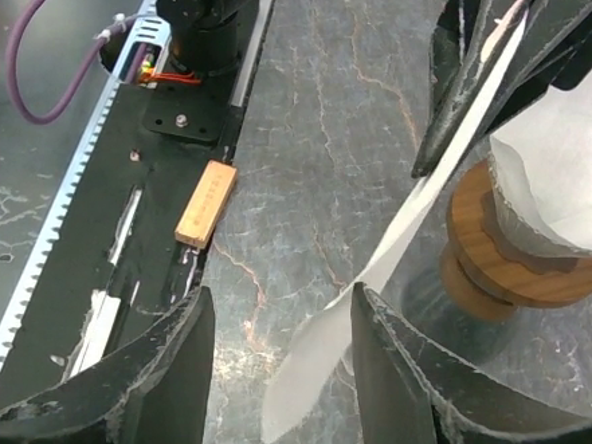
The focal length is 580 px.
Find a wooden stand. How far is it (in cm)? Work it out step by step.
Pixel: (498, 279)
Endpoints: (447, 216), (566, 305)
Size in pixels = √((566 - 447)² + (305 - 216)²) = 149 px
Physical size ≈ 8.1 cm
Distance = focal length × physical size / size in pixels = 580 × 8.1 / 149 = 31.5 cm
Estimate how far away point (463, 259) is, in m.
0.332
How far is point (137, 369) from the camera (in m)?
0.091
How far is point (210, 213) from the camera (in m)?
0.468
